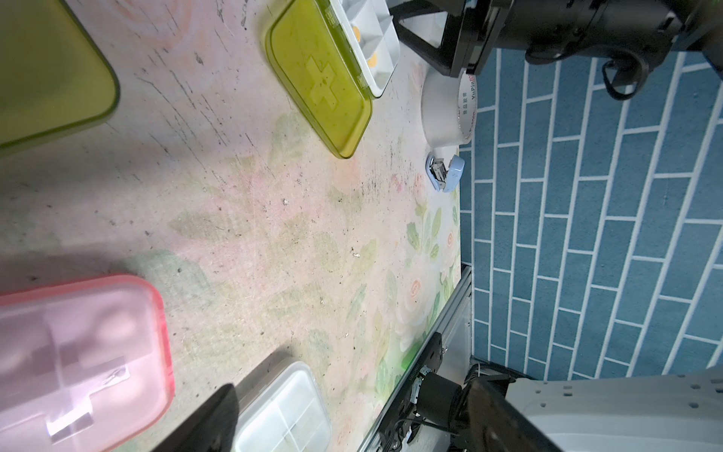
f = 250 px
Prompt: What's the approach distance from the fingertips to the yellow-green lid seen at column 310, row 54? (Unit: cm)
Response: 16.1 centimetres in the pointing direction.

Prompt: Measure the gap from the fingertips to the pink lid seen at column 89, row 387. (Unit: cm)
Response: About 10.8 centimetres.

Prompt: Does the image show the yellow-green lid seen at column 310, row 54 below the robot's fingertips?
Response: No.

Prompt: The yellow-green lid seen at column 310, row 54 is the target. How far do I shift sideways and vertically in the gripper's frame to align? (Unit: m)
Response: Shift 0.032 metres to the left and 0.119 metres up.

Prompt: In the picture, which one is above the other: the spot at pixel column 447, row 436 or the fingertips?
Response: The fingertips appear above the spot at pixel column 447, row 436 in the picture.

